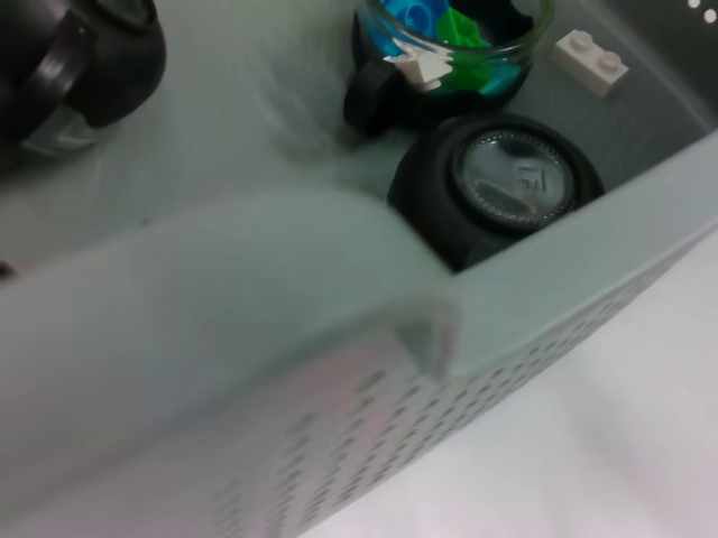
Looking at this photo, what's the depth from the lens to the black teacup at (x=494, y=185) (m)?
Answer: 0.217 m
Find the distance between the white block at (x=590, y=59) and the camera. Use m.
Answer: 0.304 m
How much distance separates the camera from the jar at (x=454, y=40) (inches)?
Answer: 10.5 in
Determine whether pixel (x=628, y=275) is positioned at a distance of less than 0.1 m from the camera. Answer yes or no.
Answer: yes
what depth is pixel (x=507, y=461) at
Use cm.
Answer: 22.0 cm
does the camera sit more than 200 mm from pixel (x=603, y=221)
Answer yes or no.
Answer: no
